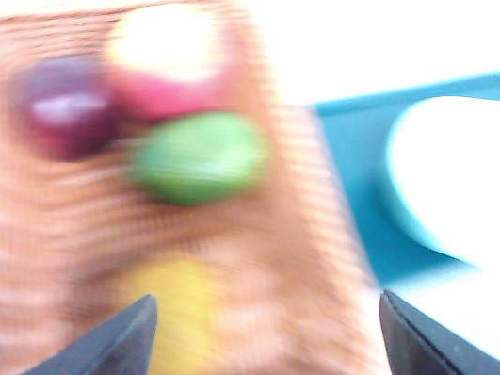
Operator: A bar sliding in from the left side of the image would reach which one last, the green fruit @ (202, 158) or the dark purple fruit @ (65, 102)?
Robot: The green fruit.
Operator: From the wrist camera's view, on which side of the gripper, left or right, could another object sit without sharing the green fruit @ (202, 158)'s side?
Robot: Right.
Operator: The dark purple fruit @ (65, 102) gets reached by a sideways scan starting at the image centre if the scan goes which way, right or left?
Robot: Left.
